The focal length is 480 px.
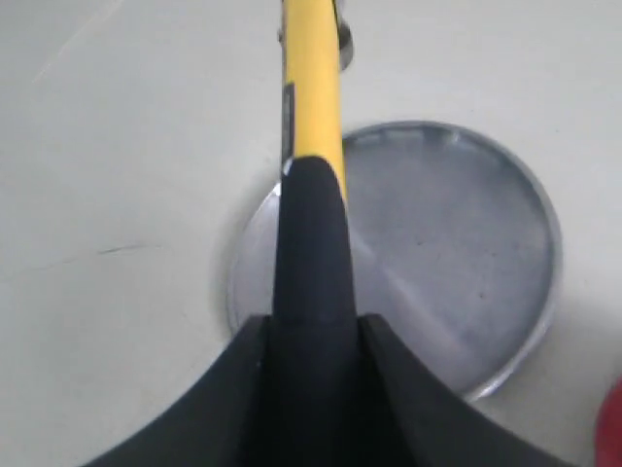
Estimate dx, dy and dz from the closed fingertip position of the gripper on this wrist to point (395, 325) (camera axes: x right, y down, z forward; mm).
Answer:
(49, 31, 162)

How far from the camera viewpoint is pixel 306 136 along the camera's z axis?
118mm

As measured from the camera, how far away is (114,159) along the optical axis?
0.498 meters

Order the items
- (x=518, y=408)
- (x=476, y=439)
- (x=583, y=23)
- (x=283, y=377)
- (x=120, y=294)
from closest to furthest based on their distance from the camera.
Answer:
1. (x=476, y=439)
2. (x=283, y=377)
3. (x=518, y=408)
4. (x=583, y=23)
5. (x=120, y=294)

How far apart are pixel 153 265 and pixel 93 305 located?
0.059m

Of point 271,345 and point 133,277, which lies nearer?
point 271,345

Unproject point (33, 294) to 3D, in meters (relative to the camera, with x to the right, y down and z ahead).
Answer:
(-0.247, 0.071, 0.433)

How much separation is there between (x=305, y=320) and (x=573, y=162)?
0.261 meters

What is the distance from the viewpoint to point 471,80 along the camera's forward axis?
1.185ft

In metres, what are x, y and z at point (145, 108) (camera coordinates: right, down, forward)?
(-0.179, -0.116, 0.525)

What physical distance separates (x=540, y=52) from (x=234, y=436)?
0.365 meters

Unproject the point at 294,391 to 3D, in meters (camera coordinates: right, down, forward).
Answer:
(-0.003, 0.033, 0.089)

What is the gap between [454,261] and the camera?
0.938 feet

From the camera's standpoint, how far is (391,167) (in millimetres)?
332

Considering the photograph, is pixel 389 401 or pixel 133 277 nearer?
pixel 389 401

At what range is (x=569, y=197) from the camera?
0.931ft

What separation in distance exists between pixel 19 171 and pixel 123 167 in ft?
0.545

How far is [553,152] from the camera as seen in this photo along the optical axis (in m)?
0.303

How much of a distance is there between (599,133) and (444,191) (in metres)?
0.098

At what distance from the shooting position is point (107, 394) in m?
0.341

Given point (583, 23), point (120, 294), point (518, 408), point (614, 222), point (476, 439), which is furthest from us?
point (120, 294)

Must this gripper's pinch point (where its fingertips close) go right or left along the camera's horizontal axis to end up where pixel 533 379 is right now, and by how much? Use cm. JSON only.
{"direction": "right", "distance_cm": 11.0}

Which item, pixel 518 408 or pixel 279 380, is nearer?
pixel 279 380

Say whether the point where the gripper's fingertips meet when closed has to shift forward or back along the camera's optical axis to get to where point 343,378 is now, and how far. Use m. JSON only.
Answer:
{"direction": "back", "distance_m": 0.029}

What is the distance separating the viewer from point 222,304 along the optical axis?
13.52 inches

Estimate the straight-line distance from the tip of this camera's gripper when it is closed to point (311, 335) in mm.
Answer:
29

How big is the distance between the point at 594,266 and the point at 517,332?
6.0 cm
